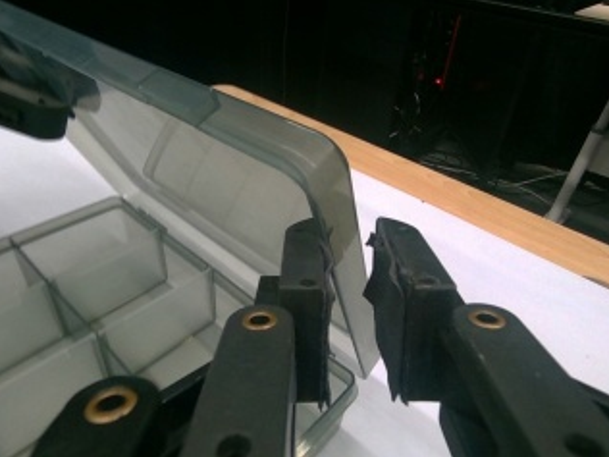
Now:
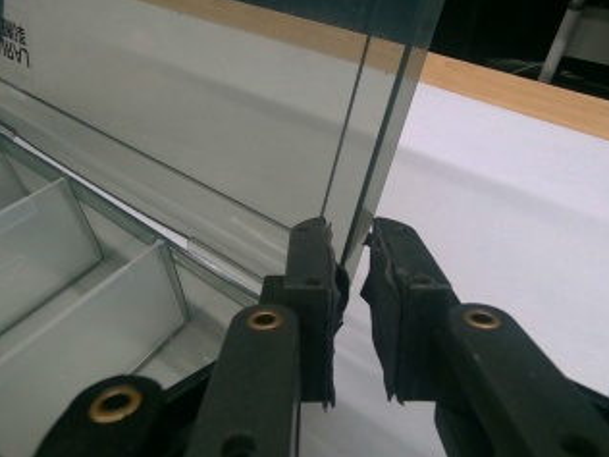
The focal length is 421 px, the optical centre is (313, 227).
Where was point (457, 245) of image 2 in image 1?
hidden
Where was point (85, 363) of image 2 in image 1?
hidden
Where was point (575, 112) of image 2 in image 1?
[568, 248]
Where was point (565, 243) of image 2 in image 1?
hidden
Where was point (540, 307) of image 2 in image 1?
hidden
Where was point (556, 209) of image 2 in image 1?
[536, 329]
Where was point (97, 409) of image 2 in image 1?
on the gripper
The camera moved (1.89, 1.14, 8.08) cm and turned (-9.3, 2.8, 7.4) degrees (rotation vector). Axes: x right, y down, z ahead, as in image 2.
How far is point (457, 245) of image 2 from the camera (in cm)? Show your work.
In image 1: hidden, so can't triangulate
Estimated depth ≈ 17.8 cm
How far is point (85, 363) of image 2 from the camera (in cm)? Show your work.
In image 1: hidden, so can't triangulate
Estimated depth ≈ 11.4 cm
